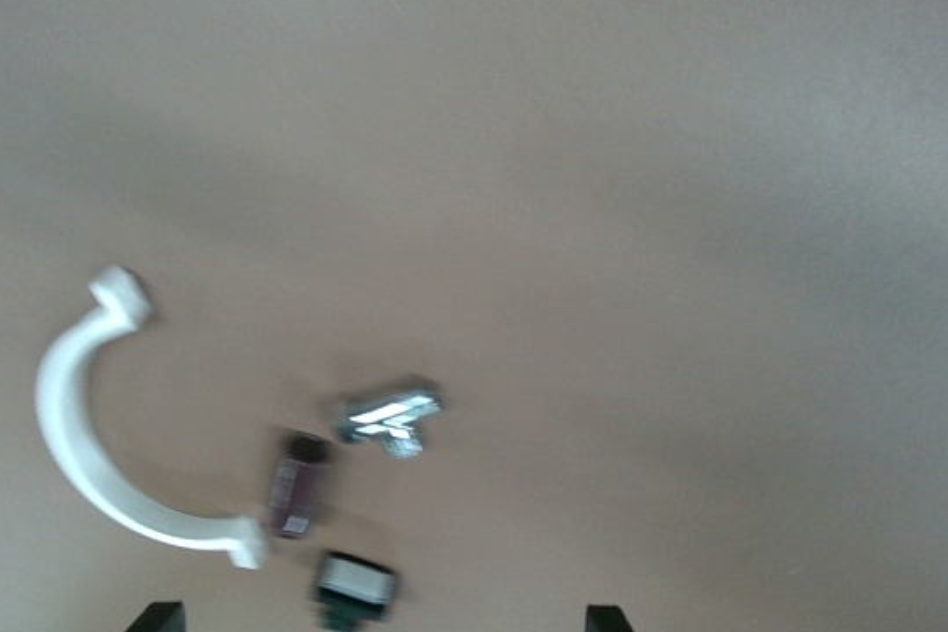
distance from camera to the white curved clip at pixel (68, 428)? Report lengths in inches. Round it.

That's 16 inches.

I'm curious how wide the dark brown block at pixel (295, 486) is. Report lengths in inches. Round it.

My estimate is 1 inch.

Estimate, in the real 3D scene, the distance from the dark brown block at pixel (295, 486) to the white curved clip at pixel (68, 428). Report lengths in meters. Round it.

I get 0.15 meters.

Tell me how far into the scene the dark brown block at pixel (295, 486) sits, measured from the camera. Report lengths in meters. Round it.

I'd say 0.40 meters.

